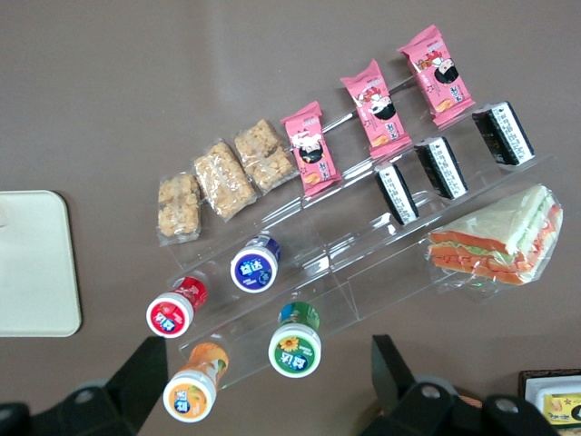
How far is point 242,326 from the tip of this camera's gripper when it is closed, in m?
0.481

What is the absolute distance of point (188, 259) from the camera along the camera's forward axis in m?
0.599

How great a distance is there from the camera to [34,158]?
1.941 feet

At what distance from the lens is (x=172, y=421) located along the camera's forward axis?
2.150 ft

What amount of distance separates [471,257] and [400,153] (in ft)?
0.590

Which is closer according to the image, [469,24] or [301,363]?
[301,363]

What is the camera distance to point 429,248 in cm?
41.6

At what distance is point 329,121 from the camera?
21.55 inches

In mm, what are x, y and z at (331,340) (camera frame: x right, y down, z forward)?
(65, 212, 608)

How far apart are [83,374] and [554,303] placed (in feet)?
2.758

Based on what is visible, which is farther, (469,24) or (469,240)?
(469,24)

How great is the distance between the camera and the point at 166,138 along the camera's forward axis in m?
0.570

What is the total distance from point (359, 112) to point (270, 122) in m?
0.146

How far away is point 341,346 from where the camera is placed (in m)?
0.608

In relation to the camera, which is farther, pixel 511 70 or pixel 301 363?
pixel 511 70

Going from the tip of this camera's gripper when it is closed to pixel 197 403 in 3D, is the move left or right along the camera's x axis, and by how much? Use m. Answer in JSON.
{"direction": "left", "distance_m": 0.096}

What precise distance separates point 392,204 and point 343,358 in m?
0.323

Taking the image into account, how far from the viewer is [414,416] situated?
8.5 centimetres

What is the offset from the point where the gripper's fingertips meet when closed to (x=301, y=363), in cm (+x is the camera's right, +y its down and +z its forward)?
(1.7, 9.9, 21.1)

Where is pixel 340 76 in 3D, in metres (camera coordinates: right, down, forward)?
(0.071, -0.218, 0.535)

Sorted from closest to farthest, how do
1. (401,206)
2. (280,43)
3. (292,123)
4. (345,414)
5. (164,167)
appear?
1. (401,206)
2. (292,123)
3. (280,43)
4. (164,167)
5. (345,414)

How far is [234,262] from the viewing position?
1.372 feet

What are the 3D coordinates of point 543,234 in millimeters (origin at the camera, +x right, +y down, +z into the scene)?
(249, 16, 347)

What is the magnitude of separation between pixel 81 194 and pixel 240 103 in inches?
12.48

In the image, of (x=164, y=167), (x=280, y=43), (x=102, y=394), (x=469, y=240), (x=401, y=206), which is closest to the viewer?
(x=102, y=394)

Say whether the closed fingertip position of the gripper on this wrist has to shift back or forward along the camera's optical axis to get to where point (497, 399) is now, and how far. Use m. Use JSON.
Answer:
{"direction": "back", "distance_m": 0.063}

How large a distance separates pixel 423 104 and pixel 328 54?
0.164 meters
